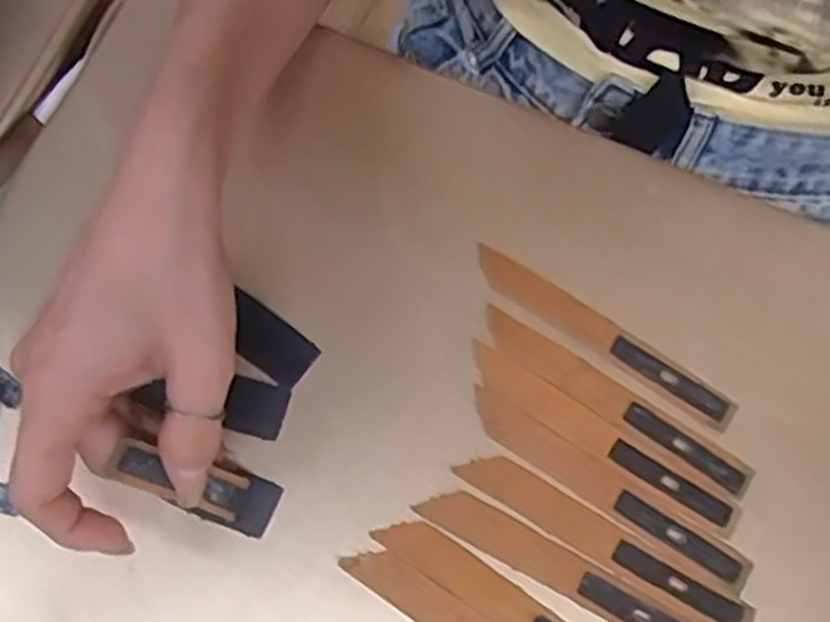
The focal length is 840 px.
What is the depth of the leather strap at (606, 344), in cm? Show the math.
Edge pixels: (479, 258), (731, 418)
Physical size ≈ 12.8 cm
Size in pixels = sqrt((731 - 479)^2 + (418 - 258)^2) = 299 px
Depth = focal length * physical size / size in pixels = 840 * 12.8 / 299 = 36.0 cm
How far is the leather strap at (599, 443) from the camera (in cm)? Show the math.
Edge pixels: (476, 359), (736, 517)
Physical size ≈ 12.6 cm
Size in pixels = sqrt((736 - 476)^2 + (517 - 359)^2) = 304 px
Depth = focal length * physical size / size in pixels = 840 * 12.6 / 304 = 34.8 cm
